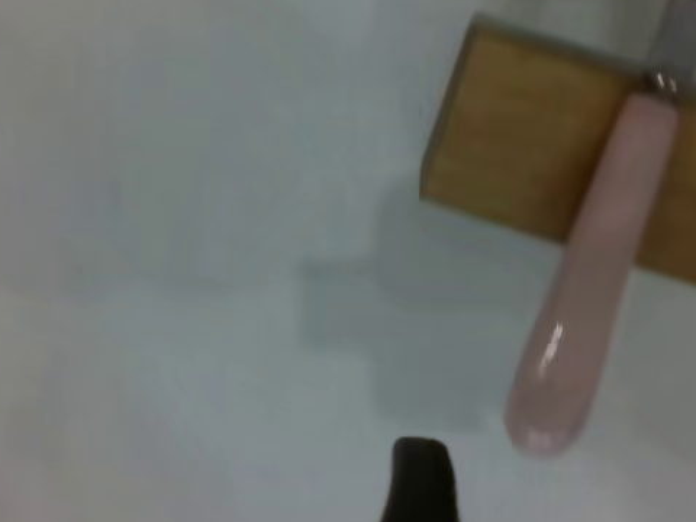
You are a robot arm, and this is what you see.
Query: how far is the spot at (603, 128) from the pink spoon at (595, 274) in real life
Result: 2.7 cm or so.
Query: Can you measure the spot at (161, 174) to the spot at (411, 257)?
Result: Estimated: 5.8 cm.
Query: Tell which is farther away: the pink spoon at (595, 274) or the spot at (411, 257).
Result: Looks like the spot at (411, 257).
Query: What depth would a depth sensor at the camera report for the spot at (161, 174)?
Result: Somewhere near 19.3 cm.
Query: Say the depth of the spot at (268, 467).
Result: About 20.9 cm from the camera.
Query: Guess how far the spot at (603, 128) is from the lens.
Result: Roughly 15.8 cm.
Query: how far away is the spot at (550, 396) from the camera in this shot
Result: Roughly 15.1 cm from the viewpoint.
